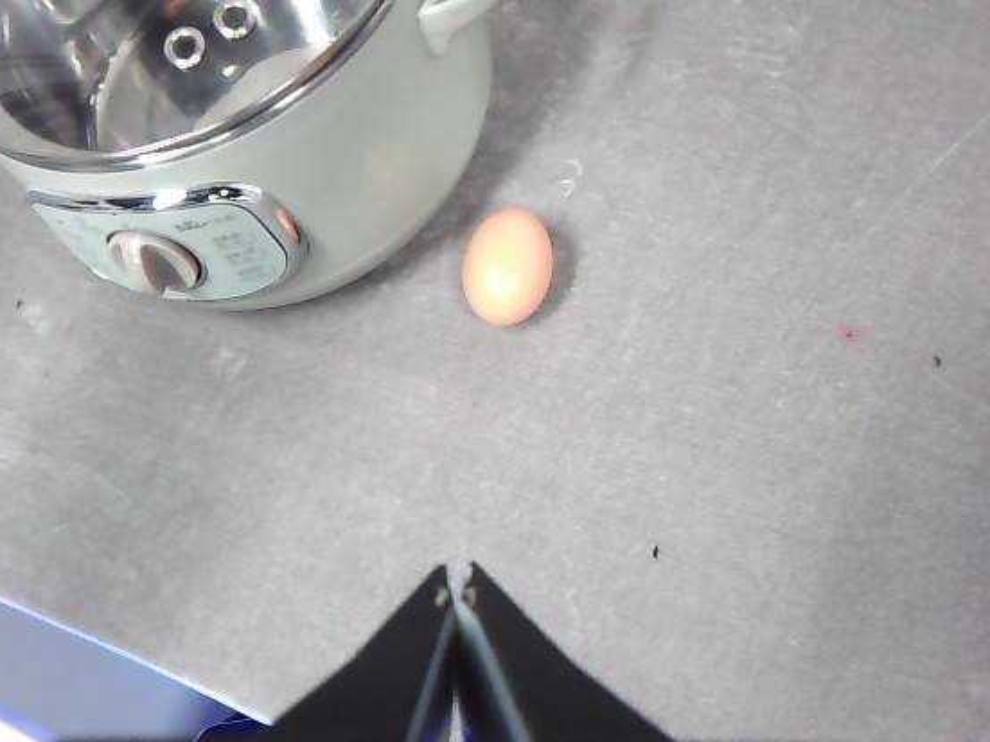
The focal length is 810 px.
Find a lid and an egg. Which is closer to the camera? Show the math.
Lid: at (74, 85), depth ≈ 43.7 cm
Egg: at (509, 261), depth ≈ 37.8 cm
Comparison: 37.8 < 43.7
Closer to the camera: egg
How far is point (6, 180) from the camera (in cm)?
51.4
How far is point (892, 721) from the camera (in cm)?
31.5
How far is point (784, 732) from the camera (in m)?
0.322
